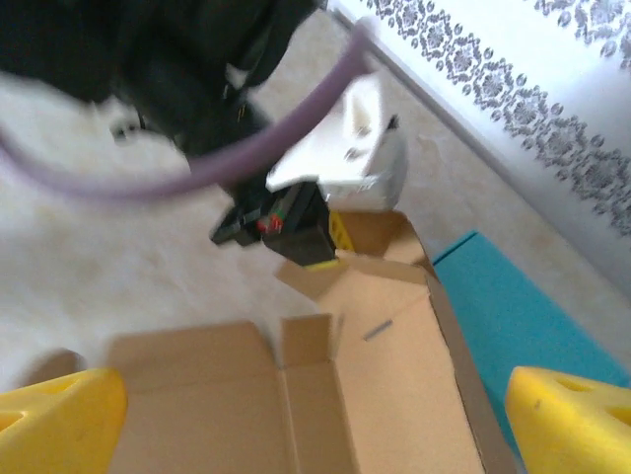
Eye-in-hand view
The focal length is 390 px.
If someone looks at a mirrored copy of this photo, which side, left or right, should they search for the teal box at [514, 326]?
1. left
2. right
=> 1. left
If air were blown at the cardboard box at [200, 392] from the outside inward toward the photo's middle, which way would the cardboard box at [200, 392] be pushed, right or left?
1. right
2. left
=> 1. right
